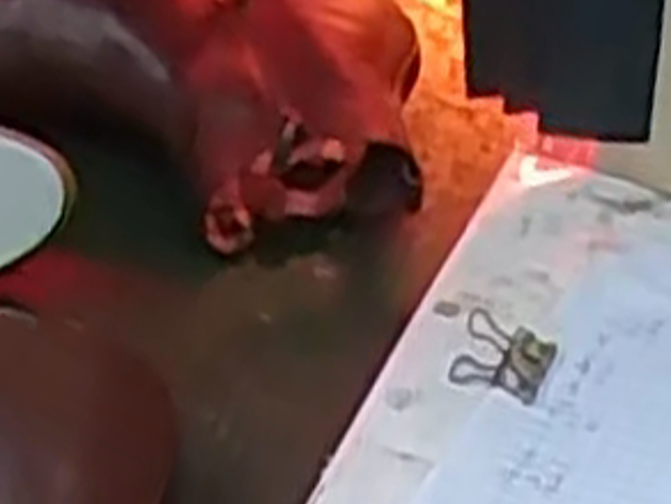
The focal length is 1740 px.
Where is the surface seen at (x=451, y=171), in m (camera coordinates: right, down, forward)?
(0.058, -0.040, 0.876)

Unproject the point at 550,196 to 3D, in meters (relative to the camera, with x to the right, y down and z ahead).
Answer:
(0.099, -0.025, 0.800)

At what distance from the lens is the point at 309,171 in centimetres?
87.3

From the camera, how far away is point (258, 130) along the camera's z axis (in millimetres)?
836

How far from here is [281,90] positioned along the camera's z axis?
2.782 feet

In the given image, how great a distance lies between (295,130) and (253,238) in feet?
0.208

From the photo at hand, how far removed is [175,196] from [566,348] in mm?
234

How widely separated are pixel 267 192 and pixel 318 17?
0.361 ft

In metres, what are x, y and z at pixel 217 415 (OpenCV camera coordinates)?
(-0.051, 0.070, 0.747)

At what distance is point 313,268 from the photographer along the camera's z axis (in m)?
0.817

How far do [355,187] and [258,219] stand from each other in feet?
0.174

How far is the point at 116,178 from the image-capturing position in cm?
85.1

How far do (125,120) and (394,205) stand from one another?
14.2cm

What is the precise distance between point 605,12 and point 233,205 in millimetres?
198

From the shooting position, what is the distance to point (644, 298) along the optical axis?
28.61 inches

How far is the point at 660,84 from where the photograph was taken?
0.771 meters

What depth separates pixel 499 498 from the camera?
2.101 ft

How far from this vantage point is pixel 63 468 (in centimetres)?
63.4
